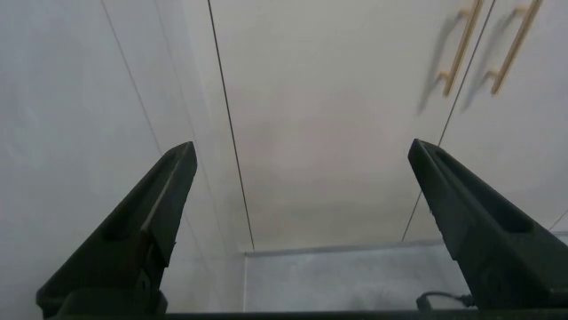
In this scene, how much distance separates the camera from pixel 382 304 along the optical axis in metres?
0.747

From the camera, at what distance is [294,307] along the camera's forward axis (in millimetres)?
750

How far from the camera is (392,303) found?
29.38 inches

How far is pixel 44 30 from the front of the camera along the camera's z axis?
5.82 inches

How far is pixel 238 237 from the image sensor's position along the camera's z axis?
704 millimetres

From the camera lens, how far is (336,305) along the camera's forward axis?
0.749 m

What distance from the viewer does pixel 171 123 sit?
1.007 ft
